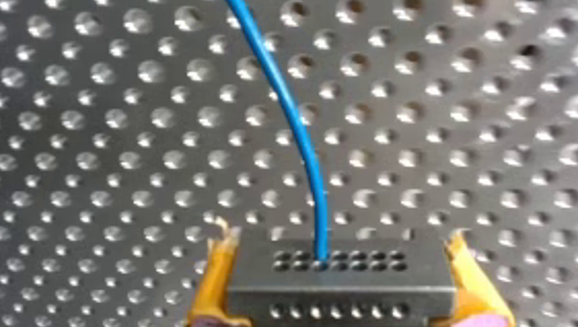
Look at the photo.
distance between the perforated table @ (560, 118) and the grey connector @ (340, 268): 14 cm
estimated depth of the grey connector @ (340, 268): 12 cm
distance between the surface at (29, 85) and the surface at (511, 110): 19 cm
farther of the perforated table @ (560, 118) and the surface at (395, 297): the perforated table @ (560, 118)
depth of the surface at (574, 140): 22 cm
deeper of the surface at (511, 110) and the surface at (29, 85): the surface at (29, 85)
